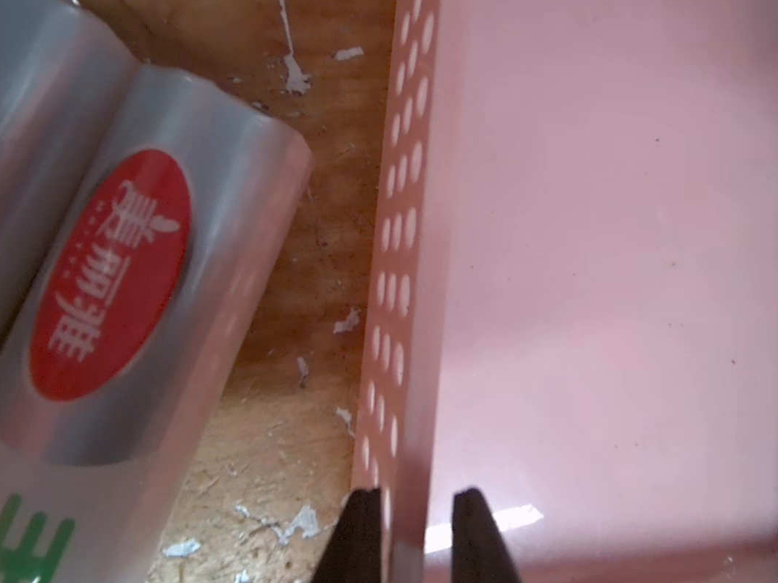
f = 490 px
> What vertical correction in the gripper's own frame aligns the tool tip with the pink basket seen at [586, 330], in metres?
It's 0.022m down in the gripper's frame.
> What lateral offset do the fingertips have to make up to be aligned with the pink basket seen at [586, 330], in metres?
For the pink basket seen at [586, 330]: 0.066m right.
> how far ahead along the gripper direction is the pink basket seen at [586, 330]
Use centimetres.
I'd say 8.4cm.
